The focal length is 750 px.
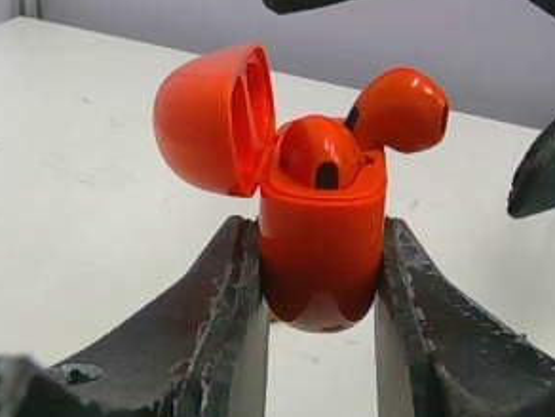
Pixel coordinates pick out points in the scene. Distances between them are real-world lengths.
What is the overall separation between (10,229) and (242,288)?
0.47 m

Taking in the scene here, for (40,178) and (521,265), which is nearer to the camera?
(521,265)

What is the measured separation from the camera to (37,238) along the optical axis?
53.1 cm

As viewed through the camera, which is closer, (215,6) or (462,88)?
(462,88)

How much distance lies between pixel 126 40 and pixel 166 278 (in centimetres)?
44.5

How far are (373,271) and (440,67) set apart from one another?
0.70m

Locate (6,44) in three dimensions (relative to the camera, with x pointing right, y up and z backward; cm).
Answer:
(-29.7, 18.1, -82.5)

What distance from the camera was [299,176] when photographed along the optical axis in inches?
4.60

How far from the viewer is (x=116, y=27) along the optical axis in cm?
91.4

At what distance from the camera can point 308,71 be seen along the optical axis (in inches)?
33.22

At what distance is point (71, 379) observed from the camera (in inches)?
2.90

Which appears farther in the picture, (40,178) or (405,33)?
(405,33)

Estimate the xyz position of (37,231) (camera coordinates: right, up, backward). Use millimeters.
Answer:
(-169, -15, -540)

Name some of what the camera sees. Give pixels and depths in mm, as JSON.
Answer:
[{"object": "lid", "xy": [215, 122], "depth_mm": 115}]

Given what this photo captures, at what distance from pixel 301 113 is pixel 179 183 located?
17.9cm

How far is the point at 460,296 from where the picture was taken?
0.10 m

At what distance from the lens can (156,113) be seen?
0.403 ft

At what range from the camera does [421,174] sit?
0.65 meters
